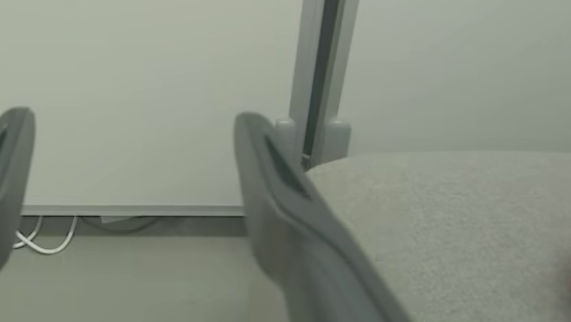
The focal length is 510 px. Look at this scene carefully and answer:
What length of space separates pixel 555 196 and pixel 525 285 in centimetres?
12.1

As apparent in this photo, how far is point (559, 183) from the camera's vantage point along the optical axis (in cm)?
47.7

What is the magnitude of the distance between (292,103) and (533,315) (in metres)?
0.493

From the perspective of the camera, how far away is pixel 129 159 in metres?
0.774

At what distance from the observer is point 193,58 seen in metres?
0.712

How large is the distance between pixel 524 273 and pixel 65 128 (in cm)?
59.6

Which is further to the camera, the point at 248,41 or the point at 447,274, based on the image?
the point at 248,41

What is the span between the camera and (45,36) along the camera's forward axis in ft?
2.106

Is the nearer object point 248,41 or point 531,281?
point 531,281

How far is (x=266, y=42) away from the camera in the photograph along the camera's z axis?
72.6cm

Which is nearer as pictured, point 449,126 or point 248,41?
point 248,41

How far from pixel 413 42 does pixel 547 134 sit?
0.930ft

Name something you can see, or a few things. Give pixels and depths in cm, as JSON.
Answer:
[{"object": "seat", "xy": [455, 239], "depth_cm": 40.1}]

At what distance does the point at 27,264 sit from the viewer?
774mm

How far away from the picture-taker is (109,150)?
0.757 meters

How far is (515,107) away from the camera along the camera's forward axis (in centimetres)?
87.1

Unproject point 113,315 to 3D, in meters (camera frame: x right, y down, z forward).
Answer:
(-0.245, 0.226, 0.730)

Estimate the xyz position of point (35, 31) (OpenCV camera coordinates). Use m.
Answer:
(-0.338, -0.176, 0.635)
